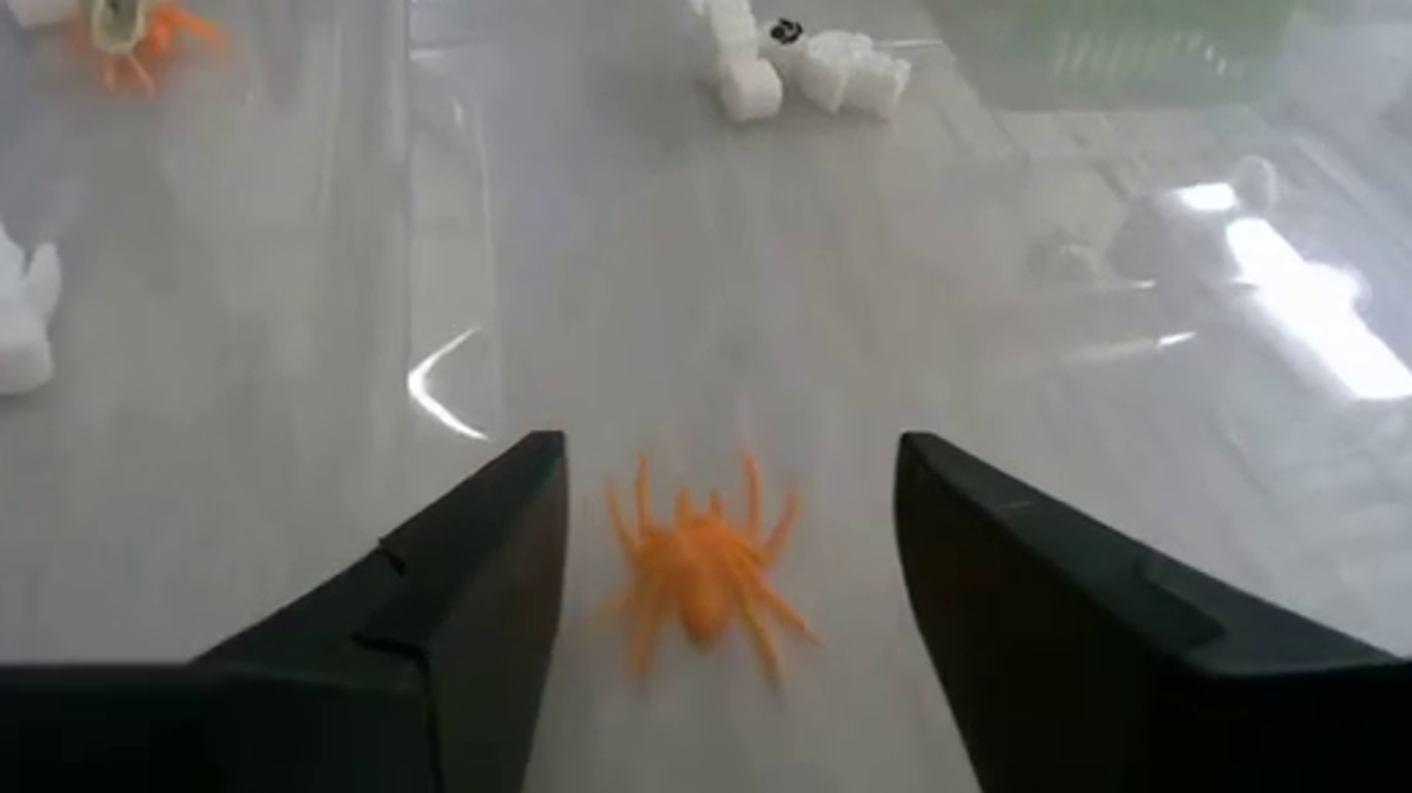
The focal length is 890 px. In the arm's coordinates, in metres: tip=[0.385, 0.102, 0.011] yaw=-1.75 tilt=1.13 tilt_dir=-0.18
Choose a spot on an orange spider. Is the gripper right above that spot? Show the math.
Orange spider: pixel (707, 568)
Where the gripper would land: (744, 549)
Gap right in the image ~ -0.006 m
Gap up in the image ~ -0.003 m
Image right, in the arm's axes = (cos(yaw), sin(yaw)) = (cos(-1.75), sin(-1.75)) = (-0.178, -0.984)
Image up, in the arm's axes = (-sin(yaw), cos(yaw)) = (0.984, -0.178)
Move = gap right * image right + gap up * image up = -0.006 * (-0.178, -0.984) + (-0.003) * (0.984, -0.178) = (-0.002, 0.006) m
New position = tip + move = (0.385, 0.102) + (-0.002, 0.006) = (0.383, 0.108) m
Distance to move = sqrt((-0.002)**2 + 0.006**2) = 0.006 m
Lined up (within 0.02 m)? 0.006 < 0.02, so yes
